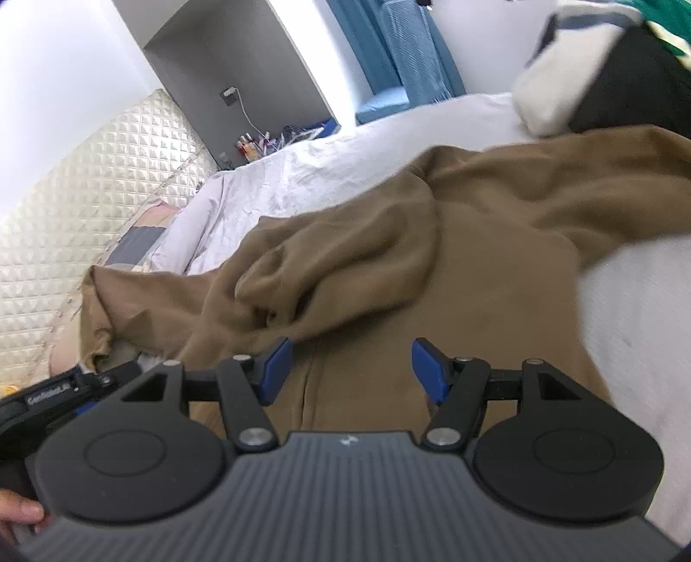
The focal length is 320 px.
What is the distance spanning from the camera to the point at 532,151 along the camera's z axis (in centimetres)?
35.8

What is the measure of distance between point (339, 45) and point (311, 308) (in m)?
1.998

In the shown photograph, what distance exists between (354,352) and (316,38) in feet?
5.826

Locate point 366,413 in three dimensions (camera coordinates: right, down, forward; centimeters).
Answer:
(1.7, 13.1, 27.0)

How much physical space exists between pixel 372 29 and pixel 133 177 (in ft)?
5.940

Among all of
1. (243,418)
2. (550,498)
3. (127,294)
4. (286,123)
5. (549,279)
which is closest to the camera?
(550,498)

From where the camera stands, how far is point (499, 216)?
0.311 metres

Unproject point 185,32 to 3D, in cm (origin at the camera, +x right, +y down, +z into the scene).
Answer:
(-81.7, -118.6, 113.5)

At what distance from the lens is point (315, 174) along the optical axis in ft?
2.473

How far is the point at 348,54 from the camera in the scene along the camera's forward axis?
5.890 ft

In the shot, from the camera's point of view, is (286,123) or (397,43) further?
(286,123)

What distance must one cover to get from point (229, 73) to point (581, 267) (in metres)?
1.765

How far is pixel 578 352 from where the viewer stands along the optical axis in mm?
186

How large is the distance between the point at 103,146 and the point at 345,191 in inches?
38.58

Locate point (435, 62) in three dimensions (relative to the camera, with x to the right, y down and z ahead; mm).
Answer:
(485, -1148, 1478)

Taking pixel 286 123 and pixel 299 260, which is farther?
pixel 286 123

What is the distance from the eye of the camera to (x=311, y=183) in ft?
2.410

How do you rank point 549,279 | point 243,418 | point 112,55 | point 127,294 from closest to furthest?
point 243,418
point 549,279
point 127,294
point 112,55

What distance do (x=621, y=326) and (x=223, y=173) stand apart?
3.856 feet

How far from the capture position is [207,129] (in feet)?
4.383

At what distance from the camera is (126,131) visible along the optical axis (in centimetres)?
95.1

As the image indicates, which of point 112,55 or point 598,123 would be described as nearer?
point 598,123

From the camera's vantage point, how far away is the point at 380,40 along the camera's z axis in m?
1.814
